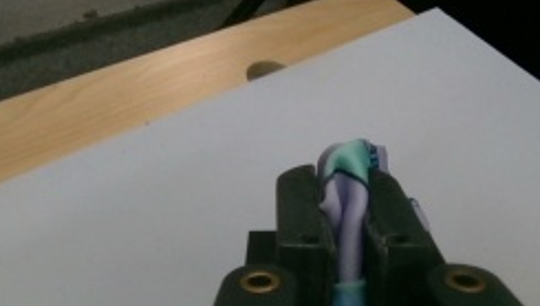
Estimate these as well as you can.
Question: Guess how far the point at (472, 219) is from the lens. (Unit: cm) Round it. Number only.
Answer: 37

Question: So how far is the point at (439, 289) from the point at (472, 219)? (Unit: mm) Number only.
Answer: 339

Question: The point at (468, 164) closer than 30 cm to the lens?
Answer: No

